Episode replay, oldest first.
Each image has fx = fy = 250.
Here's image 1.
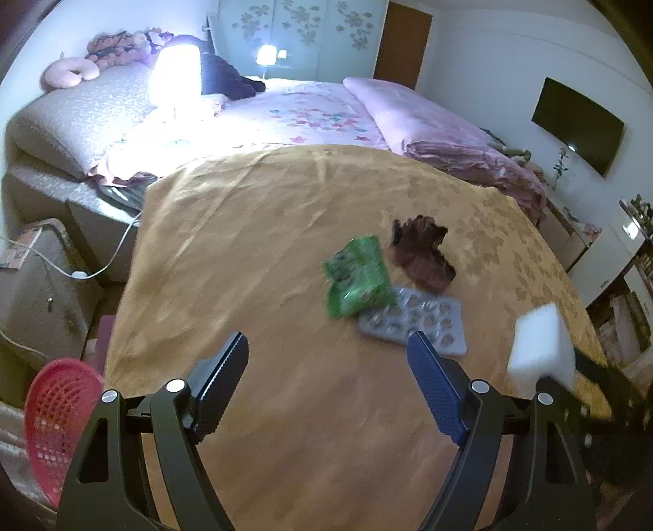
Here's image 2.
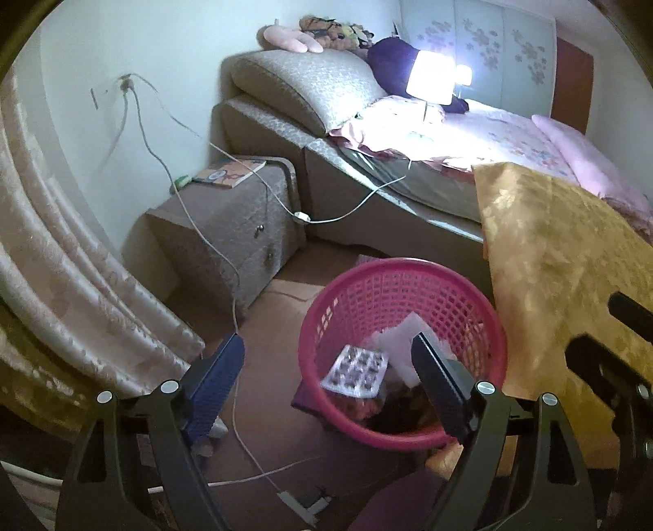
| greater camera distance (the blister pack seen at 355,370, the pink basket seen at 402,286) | The pink basket. |
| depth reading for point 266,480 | 0.52 m. |
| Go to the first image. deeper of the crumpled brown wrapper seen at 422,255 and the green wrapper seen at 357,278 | The crumpled brown wrapper. |
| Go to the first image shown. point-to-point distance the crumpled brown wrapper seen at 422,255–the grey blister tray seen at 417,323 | 0.07 m. |
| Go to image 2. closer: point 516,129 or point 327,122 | Point 327,122. |
